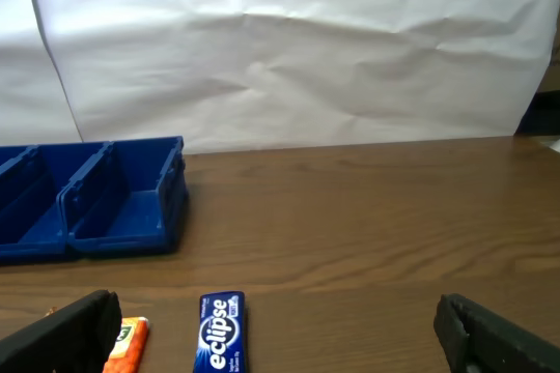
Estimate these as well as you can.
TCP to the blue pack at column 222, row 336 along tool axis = 3.9 inches
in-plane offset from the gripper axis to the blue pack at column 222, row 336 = Left: 1.8 inches / down: 5.8 inches
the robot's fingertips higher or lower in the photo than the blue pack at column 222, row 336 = Higher
